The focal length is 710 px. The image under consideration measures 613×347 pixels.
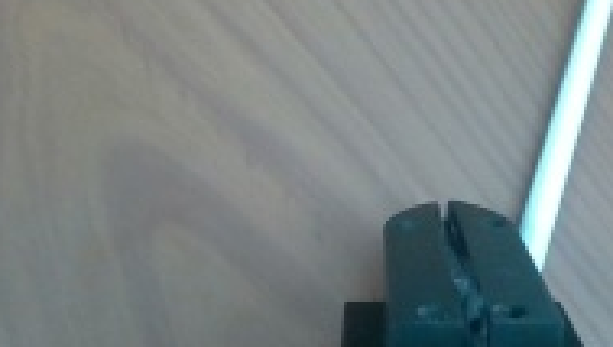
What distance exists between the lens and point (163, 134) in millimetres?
121

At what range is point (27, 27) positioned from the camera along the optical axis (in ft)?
0.417

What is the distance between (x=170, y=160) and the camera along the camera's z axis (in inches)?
4.70

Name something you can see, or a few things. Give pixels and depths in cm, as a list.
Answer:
- wooden tray (24, 79): 12.5 cm
- white chopstick (572, 79): 11.9 cm

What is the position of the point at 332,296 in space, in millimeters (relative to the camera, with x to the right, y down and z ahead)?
(4, 20, 112)

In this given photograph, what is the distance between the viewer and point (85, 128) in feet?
0.399

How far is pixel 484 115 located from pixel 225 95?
0.044 metres

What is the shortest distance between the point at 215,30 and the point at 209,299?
46 millimetres

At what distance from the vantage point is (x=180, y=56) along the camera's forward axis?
124mm

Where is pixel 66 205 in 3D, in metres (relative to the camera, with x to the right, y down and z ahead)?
(-0.038, 0.005, 0.118)

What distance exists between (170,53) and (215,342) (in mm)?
49

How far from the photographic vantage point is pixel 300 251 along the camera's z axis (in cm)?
11.4

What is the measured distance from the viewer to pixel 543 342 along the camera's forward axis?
7.2cm

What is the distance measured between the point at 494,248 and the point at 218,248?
48mm

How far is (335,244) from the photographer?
0.374 feet
